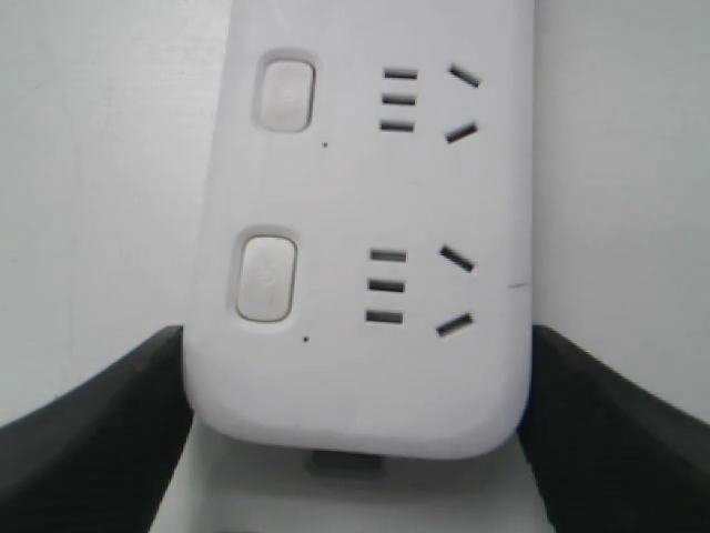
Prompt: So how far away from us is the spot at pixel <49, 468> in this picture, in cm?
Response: 7 cm

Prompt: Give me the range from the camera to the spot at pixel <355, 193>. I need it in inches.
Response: 5 in

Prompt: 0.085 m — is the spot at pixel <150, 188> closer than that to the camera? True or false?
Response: false

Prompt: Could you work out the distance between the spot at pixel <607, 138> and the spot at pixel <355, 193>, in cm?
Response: 8 cm

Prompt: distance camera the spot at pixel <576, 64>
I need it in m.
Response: 0.16 m

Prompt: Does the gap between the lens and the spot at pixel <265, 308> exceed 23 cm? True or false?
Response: false

